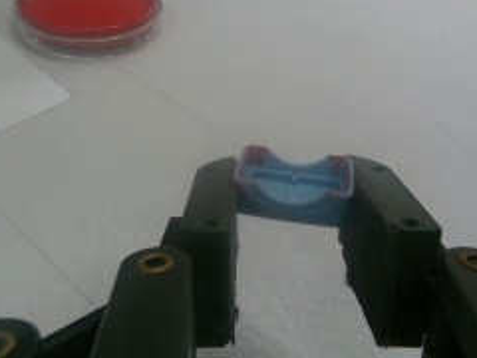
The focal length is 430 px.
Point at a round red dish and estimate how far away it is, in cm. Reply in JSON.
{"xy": [86, 8], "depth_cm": 23.9}
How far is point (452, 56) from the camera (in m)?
0.276
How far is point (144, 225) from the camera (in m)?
0.162
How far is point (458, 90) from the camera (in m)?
0.250
